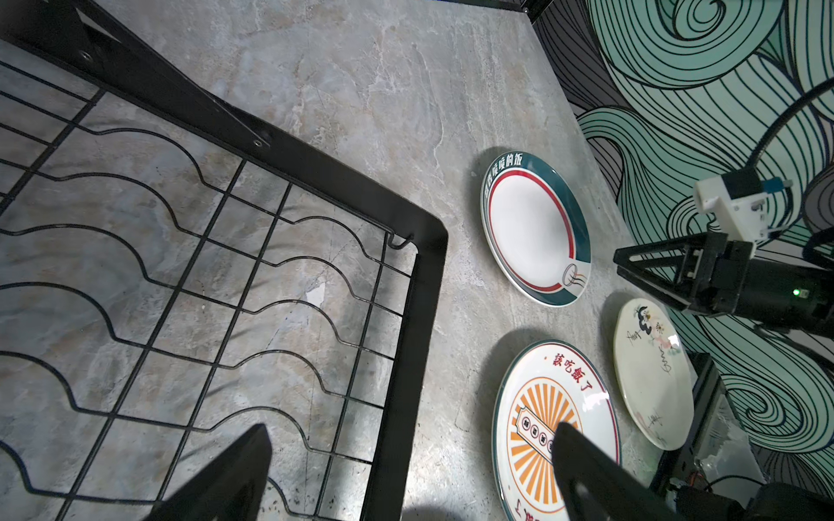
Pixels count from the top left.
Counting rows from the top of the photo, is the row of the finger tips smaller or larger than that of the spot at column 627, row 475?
Smaller.
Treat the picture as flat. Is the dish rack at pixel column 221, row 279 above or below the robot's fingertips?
Above.
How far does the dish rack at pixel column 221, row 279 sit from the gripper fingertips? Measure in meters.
0.183 meters.
